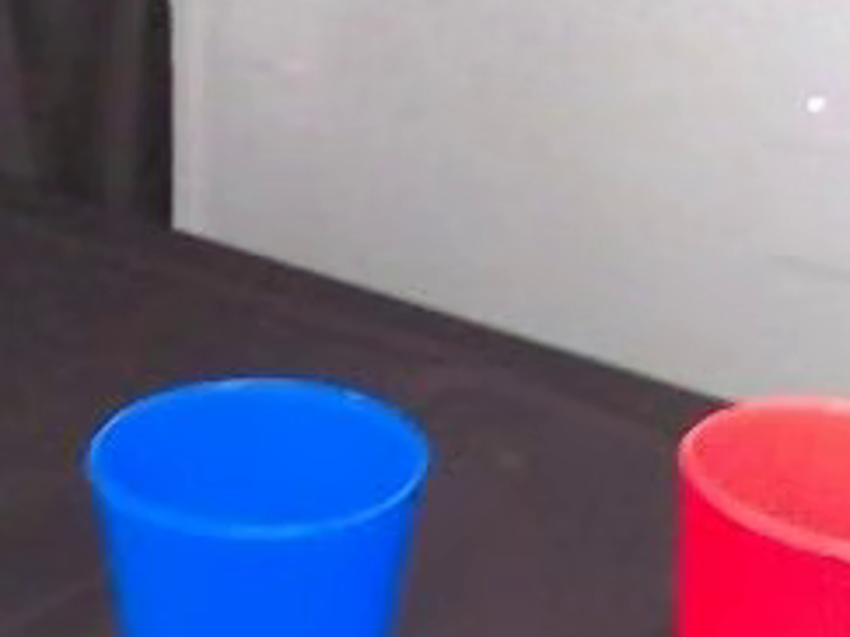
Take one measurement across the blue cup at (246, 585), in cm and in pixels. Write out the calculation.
Real size ≈ 5.6 cm
Opposite edges: (116, 612), (407, 553)
Size in the image = √((407 - 116)² + (612 - 553)²) = 297 px
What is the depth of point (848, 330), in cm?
74.7
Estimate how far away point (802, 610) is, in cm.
24.6
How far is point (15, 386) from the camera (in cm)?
47.9
